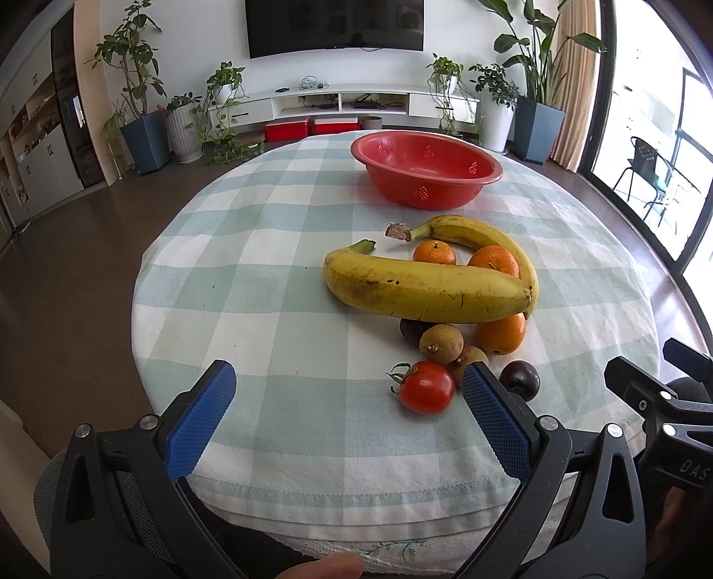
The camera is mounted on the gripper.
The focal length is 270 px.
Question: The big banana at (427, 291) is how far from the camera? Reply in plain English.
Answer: About 6.1 inches from the camera.

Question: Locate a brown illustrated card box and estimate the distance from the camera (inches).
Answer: I don't see a brown illustrated card box.

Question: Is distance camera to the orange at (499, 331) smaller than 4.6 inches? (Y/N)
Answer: N

